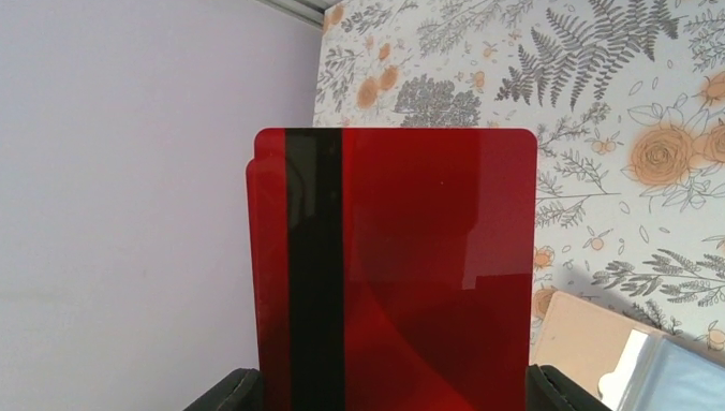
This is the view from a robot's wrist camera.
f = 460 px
Prompt: Estimate the camera's range to the back wall near (93, 235).
1) 1541 mm
2) 559 mm
3) 928 mm
4) 337 mm
Response: 2

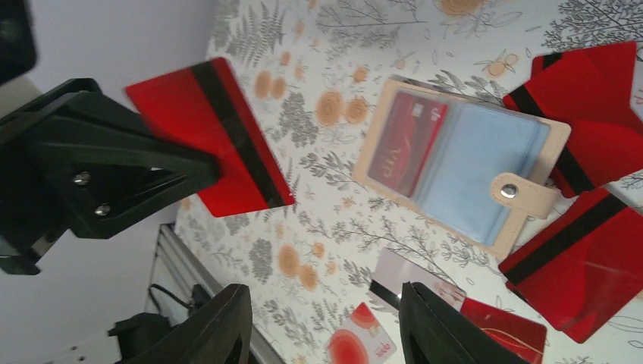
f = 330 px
Prompt: Estimate the camera's range to the spot at pixel (312, 262).
1) 200 mm
2) 385 mm
Response: 2

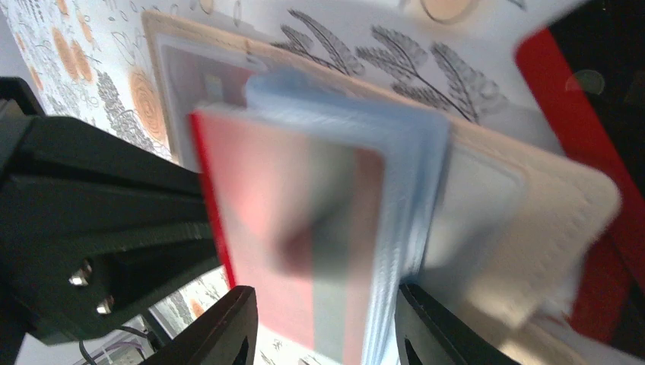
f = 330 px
Prompt: Estimate the camera's range to the spot at pixel (242, 71).
1) 694 mm
2) 379 mm
3) 207 mm
4) 113 mm
Response: 4

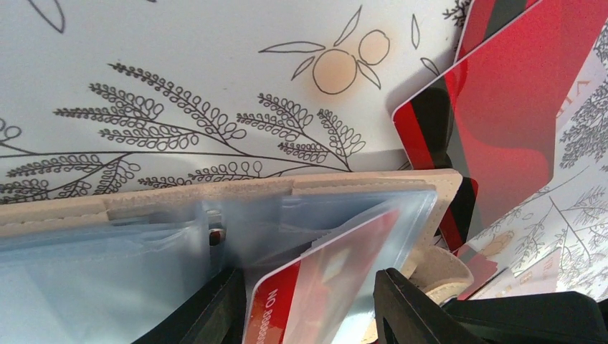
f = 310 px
Prompt: Estimate the camera's range to the spot at pixel (247, 179).
1) 114 mm
2) 80 mm
Response: 2

